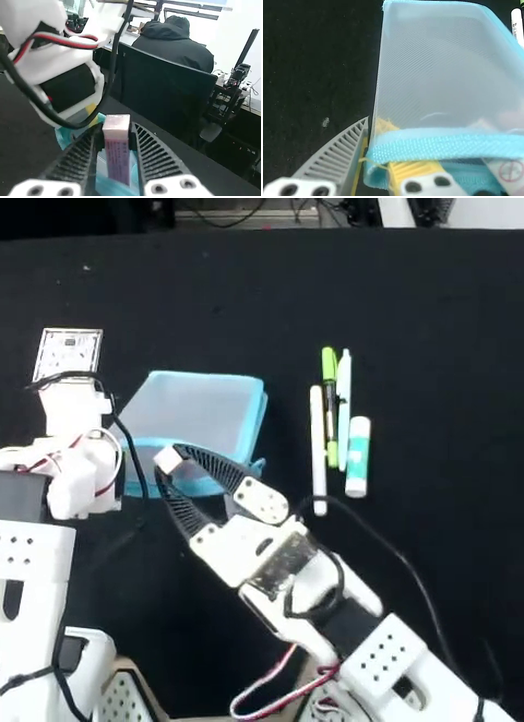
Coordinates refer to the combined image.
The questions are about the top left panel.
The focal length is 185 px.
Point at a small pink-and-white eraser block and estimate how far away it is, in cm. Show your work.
Location: (117, 153)
Endpoints: (105, 149), (129, 149)
Size in the image = 129 - 105 = 24 px
Physical size ≈ 1.6 cm
Depth = focal length · physical size / size in the image = 185 · 1.6 / 24 = 12.3 cm
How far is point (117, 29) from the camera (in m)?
0.13
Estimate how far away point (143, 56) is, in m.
0.75
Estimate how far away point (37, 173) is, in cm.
26.3
